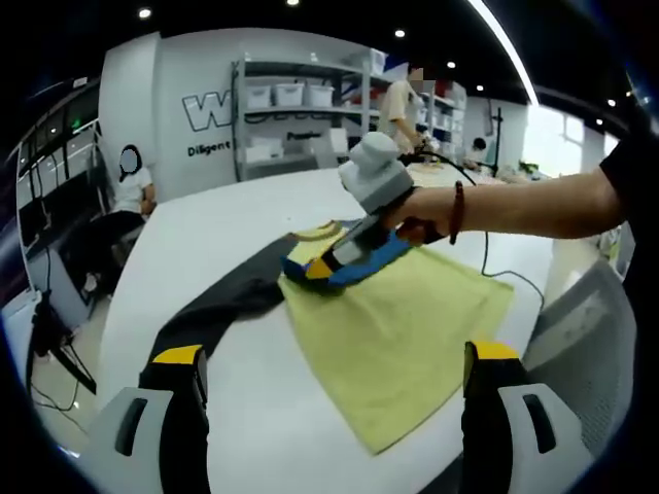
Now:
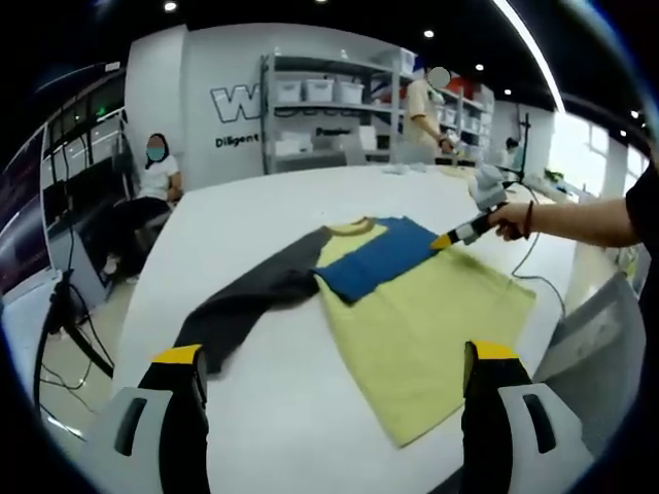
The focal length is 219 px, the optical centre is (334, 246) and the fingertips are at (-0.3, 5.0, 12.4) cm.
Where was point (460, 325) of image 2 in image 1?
[434, 324]
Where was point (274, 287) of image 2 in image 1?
[239, 298]
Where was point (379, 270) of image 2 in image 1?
[346, 273]
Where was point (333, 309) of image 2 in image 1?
[299, 316]
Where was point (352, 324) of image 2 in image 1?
[319, 331]
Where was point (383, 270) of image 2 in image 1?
[350, 273]
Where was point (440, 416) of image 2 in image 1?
[415, 421]
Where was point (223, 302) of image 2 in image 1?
[193, 314]
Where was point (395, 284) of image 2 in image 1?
[363, 287]
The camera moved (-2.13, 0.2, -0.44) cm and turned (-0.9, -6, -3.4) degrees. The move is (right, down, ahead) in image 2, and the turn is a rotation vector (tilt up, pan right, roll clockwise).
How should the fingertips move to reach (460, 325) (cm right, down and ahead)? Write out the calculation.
Match in image 1: (434, 324)
Lens distortion: too large to triangulate
Depth ≈ 25.9 cm
Right of the camera ≈ 18.0 cm
Down from the camera ≈ 11.3 cm
From the fingertips = (right, down, depth) − fingertips = (18.0, 11.3, 25.9) − (-0.3, 5.0, 12.4) = (18.3, 6.3, 13.5) cm
Is that point where the fingertips would close? no
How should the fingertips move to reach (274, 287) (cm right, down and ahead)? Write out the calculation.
Match in image 1: (239, 298)
Lens distortion: too large to triangulate
Depth ≈ 32.2 cm
Right of the camera ≈ -9.1 cm
Down from the camera ≈ 6.3 cm
From the fingertips = (right, down, depth) − fingertips = (-9.1, 6.3, 32.2) − (-0.3, 5.0, 12.4) = (-8.8, 1.3, 19.8) cm
Is that point where the fingertips would close? no
